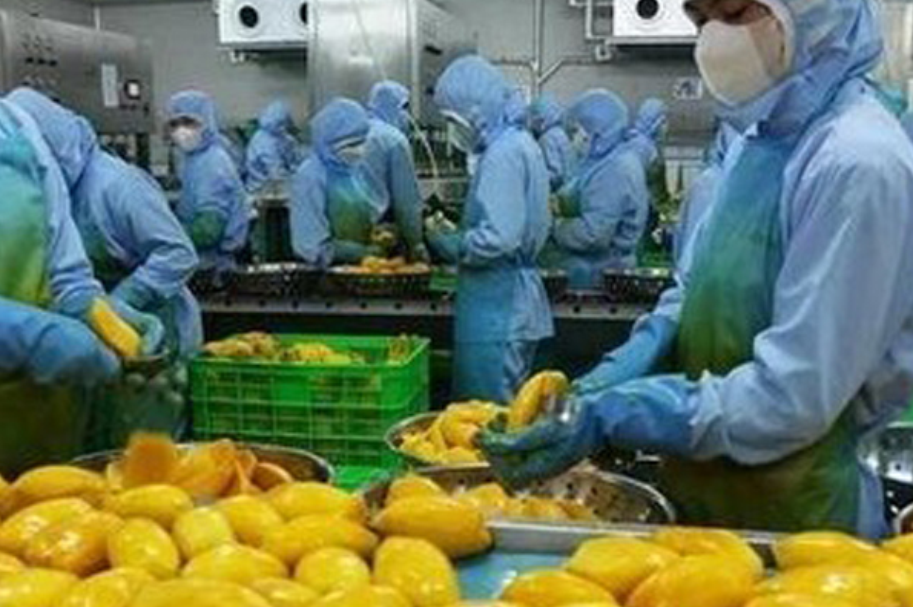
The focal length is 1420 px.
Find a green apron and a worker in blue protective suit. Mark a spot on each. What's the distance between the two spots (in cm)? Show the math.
Green apron: at (726, 345), depth ≈ 165.3 cm
Worker in blue protective suit: at (777, 249), depth ≈ 157.9 cm
Difference across the image ≈ 10.7 cm
Depth difference = 165.3 - 157.9 = 7.4 cm
Straight-line distance = √(difference across the image² + depth difference²) = √(10.7² + 7.4²) = 13.0 cm
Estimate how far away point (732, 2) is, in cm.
159.6
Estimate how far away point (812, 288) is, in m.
1.46
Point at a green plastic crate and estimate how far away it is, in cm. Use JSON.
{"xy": [318, 399], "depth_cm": 255.4}
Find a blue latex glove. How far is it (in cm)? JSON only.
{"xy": [17, 341], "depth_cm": 167.5}
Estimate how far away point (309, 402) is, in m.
2.55
